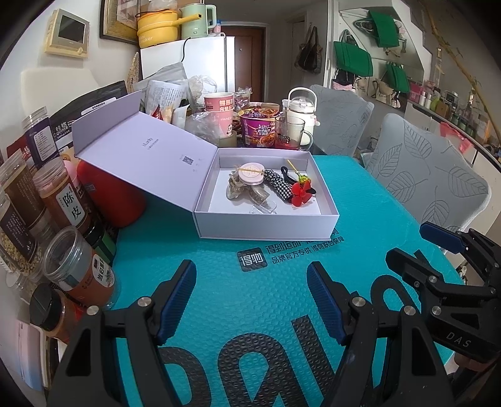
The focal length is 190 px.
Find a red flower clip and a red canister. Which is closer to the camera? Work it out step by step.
Red flower clip: pixel (301, 197), depth: about 35.4 cm
Red canister: pixel (119, 199), depth: about 28.6 cm
Depths: 28.6 < 35.4
Answer: red canister
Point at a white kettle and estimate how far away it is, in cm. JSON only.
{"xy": [303, 108], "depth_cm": 51.0}
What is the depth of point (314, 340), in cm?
18.6
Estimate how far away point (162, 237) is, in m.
0.30
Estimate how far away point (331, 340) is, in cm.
18.3
